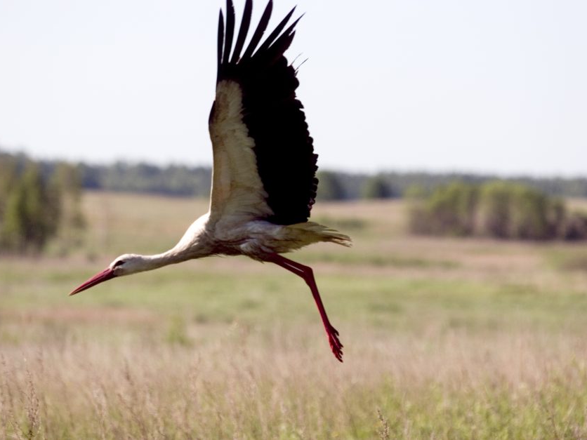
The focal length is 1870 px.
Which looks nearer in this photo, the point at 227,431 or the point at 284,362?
the point at 227,431

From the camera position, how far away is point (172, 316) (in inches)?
1614

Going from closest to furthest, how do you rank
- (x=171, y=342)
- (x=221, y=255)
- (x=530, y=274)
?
(x=221, y=255) → (x=171, y=342) → (x=530, y=274)

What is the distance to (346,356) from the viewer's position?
17795 millimetres

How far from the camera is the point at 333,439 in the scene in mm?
11710

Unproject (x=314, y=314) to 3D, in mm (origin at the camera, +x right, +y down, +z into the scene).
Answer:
(548, 2424, 47780)

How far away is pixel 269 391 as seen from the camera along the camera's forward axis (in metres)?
13.5

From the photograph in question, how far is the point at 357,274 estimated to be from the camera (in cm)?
7580

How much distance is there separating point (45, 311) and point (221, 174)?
3539cm

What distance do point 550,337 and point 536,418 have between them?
9.83 m

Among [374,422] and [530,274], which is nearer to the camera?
[374,422]

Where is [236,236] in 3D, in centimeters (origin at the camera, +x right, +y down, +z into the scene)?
(-40, 12, 1316)

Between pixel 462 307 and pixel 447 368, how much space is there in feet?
124

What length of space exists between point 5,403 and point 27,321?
28302mm

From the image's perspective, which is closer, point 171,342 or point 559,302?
point 171,342

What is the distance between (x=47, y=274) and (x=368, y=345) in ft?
185

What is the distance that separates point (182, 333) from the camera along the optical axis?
102ft

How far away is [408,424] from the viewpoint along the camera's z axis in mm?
11232

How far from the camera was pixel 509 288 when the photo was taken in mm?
60792

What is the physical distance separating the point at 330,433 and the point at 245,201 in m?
2.01

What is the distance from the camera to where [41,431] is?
10.3 meters

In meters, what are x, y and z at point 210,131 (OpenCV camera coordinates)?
(-0.53, -0.57, 11.99)

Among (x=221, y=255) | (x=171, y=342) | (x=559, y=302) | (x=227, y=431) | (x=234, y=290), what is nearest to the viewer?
(x=227, y=431)
